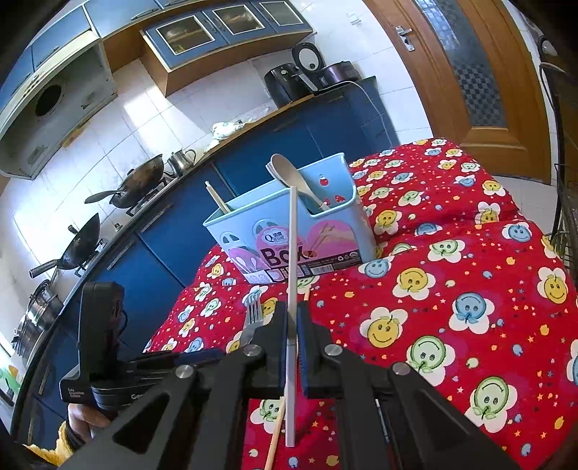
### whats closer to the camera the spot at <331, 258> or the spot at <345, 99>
the spot at <331, 258>

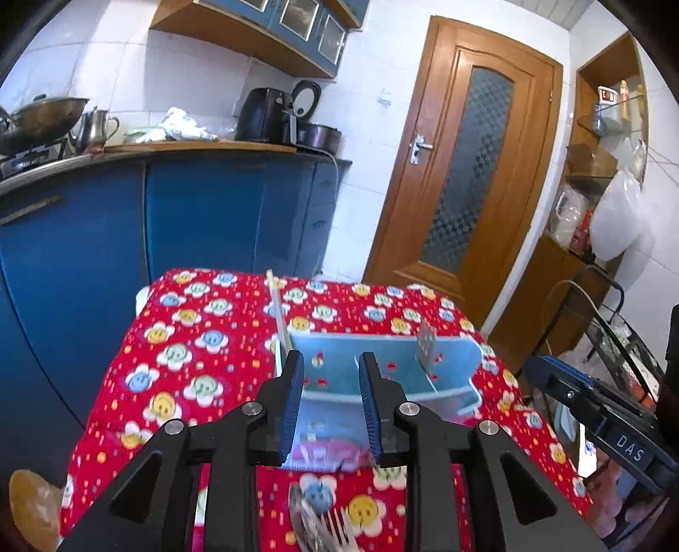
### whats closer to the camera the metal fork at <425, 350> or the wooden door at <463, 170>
the metal fork

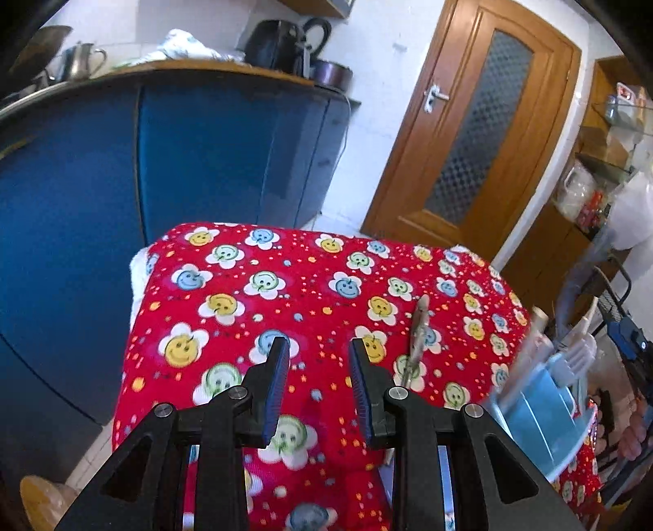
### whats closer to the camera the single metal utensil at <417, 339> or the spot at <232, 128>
the single metal utensil at <417, 339>

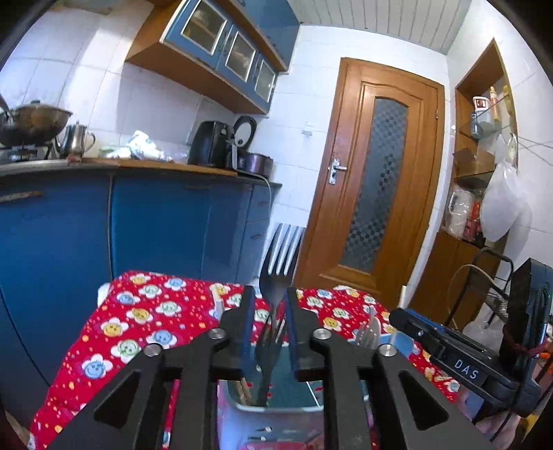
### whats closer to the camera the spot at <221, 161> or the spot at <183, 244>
the spot at <183, 244>

